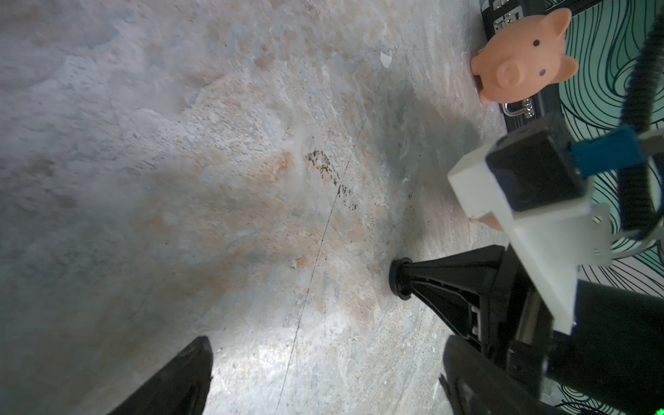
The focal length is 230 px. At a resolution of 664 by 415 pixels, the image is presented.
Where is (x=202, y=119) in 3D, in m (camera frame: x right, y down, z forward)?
(-0.066, -0.045, 0.122)

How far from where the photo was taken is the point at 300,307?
0.15 metres

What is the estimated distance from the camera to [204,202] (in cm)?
12.0

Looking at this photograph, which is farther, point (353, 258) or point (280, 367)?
point (353, 258)

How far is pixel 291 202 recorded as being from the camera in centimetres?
15.2

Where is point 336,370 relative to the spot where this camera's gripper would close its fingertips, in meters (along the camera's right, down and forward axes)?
(0.006, 0.055, 0.070)

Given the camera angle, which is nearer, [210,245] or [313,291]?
[210,245]

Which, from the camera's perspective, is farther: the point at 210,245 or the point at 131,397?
the point at 210,245

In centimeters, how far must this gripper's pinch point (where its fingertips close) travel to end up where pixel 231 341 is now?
6.0

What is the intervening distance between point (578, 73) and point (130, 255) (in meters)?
0.89

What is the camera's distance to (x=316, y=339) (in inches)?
6.16

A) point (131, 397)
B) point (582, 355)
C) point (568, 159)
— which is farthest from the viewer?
point (582, 355)

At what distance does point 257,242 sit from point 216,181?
0.04m

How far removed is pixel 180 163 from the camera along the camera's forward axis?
0.11 meters

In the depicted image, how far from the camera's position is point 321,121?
0.564 feet

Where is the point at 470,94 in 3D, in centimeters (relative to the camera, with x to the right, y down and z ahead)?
(22.9, -17.4, 36.9)

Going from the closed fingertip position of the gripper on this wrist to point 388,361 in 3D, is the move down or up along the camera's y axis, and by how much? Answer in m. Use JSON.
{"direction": "down", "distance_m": 0.069}

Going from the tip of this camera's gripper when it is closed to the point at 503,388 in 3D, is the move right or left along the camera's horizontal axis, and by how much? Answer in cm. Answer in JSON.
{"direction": "right", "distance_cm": 5.1}

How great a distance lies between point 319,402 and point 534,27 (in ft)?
1.56

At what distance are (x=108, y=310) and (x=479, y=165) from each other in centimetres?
17.3

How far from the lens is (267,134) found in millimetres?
144

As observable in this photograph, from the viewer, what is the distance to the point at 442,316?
194 millimetres

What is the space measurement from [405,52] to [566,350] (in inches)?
10.63

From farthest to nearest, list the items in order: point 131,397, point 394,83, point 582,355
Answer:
point 394,83
point 582,355
point 131,397

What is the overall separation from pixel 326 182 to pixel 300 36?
0.325 feet

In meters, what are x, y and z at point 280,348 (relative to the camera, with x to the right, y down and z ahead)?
(-0.028, 0.077, 0.140)

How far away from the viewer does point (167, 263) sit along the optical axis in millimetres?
108
